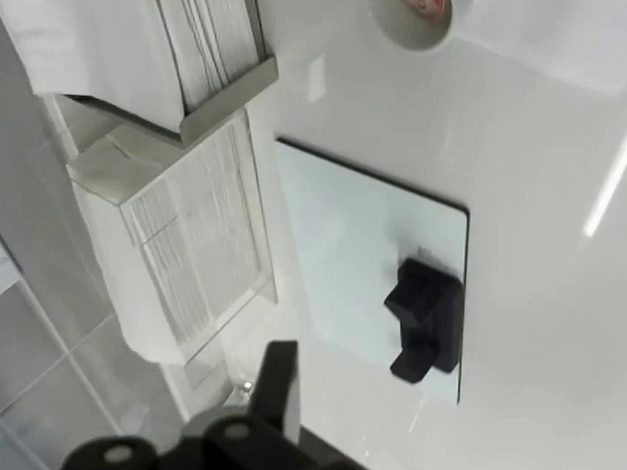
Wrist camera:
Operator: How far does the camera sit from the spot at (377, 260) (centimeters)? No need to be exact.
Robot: ~64 centimeters
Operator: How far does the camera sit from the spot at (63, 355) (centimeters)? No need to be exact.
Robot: ~79 centimeters
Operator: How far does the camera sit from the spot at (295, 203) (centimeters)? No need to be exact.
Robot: ~66 centimeters
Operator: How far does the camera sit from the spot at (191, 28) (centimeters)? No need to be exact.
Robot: ~48 centimeters
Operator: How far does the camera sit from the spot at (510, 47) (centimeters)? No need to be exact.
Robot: ~41 centimeters
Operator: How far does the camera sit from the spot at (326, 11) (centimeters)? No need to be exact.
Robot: ~48 centimeters
